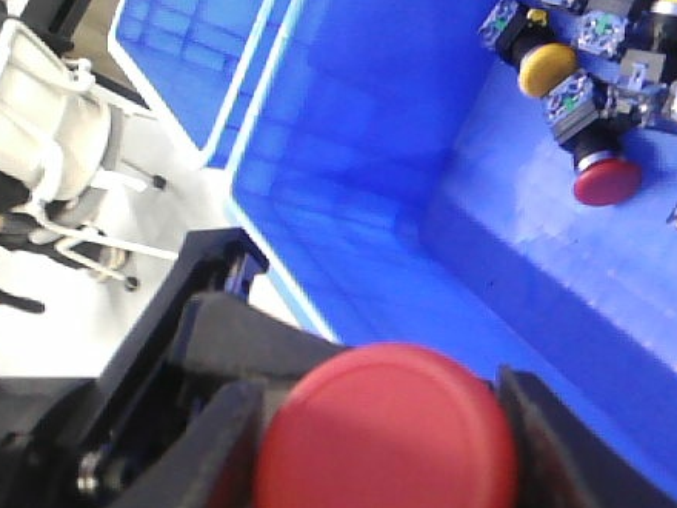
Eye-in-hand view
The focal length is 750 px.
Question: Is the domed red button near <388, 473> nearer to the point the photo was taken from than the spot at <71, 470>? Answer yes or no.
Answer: yes

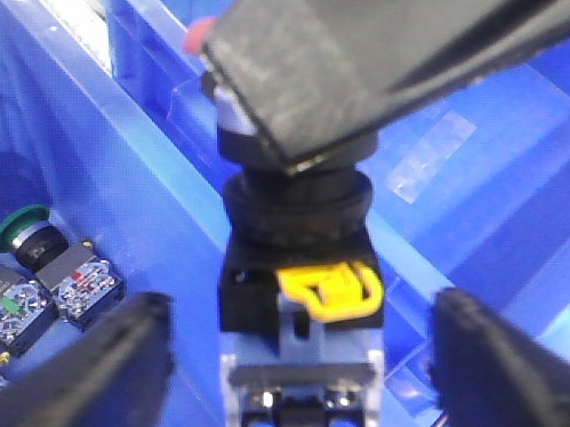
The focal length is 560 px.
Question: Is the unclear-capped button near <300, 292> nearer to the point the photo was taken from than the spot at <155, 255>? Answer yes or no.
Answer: yes

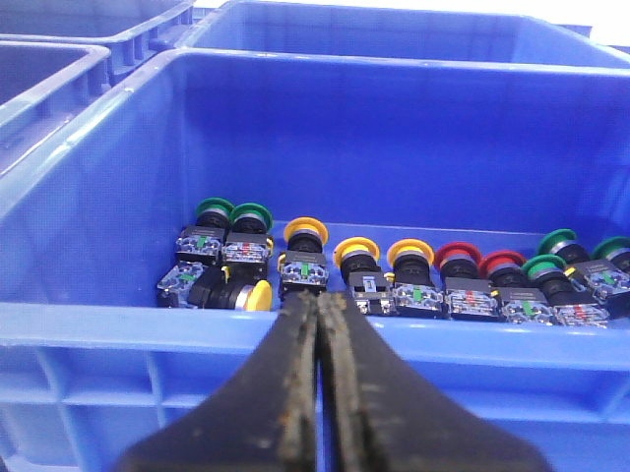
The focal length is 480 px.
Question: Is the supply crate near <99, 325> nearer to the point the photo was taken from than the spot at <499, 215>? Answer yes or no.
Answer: yes

